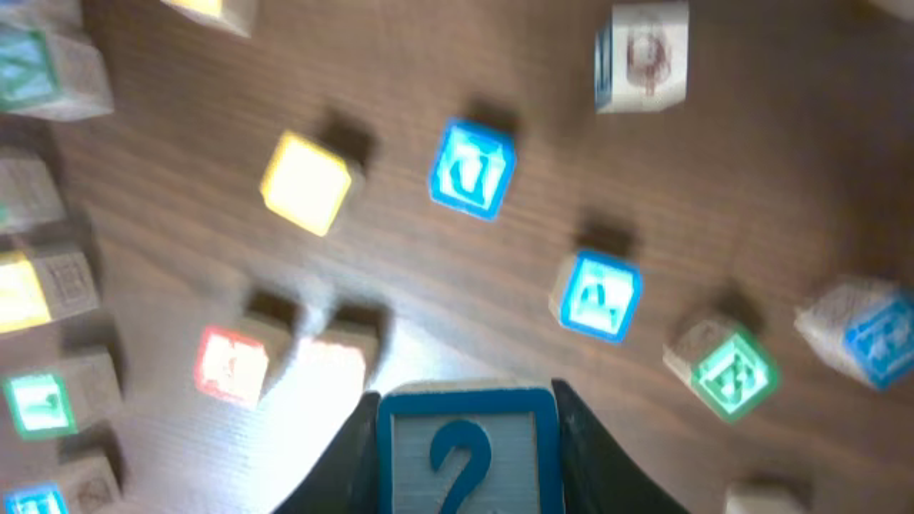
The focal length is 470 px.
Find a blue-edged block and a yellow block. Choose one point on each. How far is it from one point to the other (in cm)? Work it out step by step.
Blue-edged block: at (474, 163), depth: about 19.4 cm
Yellow block: at (306, 184), depth: about 19.8 cm
Gap in the image plane: about 7.2 cm
Depth gap = 19.8 - 19.4 = 0.4 cm
Total distance = sqrt(gap in the image plane^2 + depth gap^2) = sqrt(7.2^2 + 0.4^2) = 7.2 cm
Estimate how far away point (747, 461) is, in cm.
24.1
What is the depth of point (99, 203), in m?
0.233
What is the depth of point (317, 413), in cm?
24.6
